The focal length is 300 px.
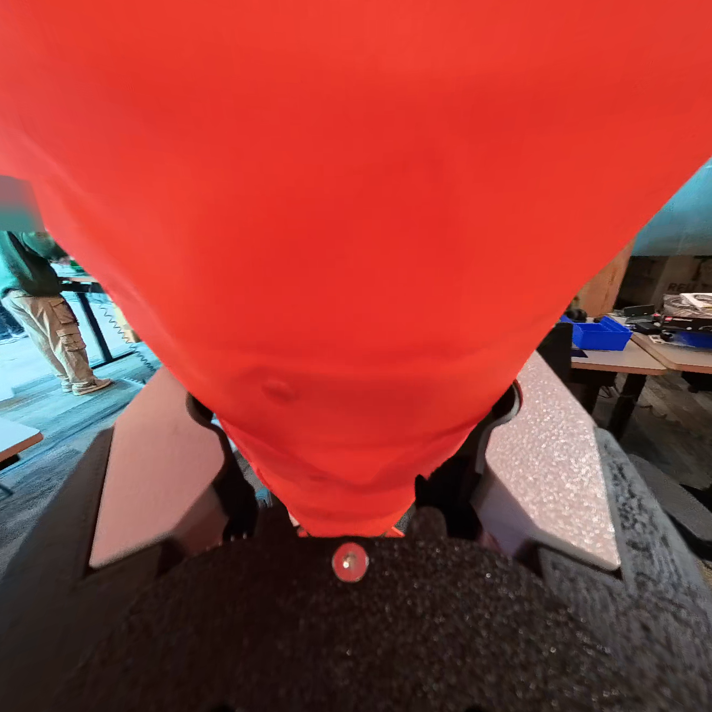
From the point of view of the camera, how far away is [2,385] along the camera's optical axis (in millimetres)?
2663

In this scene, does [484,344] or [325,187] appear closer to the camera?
[325,187]

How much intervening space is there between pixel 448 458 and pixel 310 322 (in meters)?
0.073

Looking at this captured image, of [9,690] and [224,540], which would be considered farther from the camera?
[224,540]

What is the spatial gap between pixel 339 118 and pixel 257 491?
1910 millimetres

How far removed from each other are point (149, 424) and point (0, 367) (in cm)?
401.3

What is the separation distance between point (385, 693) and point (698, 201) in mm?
4357

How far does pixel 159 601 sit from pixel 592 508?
8.0cm

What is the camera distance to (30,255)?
2.234 metres

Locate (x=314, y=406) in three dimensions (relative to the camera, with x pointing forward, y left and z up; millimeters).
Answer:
(78, 11, -13)

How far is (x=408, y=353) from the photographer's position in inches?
2.61

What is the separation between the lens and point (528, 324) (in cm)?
6.5

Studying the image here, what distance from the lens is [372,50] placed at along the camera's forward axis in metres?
0.037

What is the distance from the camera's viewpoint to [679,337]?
57.74 inches

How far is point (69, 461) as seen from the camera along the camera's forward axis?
6.429ft

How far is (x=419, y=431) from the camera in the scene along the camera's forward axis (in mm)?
88

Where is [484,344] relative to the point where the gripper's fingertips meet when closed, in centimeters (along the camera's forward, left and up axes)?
(-8.5, -2.9, -1.3)

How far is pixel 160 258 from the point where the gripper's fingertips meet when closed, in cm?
10.4

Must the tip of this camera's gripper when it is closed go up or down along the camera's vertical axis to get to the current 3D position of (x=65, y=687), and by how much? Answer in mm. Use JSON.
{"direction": "down", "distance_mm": 59}

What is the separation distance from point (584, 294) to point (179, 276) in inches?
100.91

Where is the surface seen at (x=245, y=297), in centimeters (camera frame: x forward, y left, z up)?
(5.8, 2.1, 1.1)

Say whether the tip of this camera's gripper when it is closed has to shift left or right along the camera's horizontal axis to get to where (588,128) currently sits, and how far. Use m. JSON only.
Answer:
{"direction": "right", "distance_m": 0.034}

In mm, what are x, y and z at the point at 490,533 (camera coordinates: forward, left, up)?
(68, -31, -40)

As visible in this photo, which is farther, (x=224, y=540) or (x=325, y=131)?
(x=224, y=540)

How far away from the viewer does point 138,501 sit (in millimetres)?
62
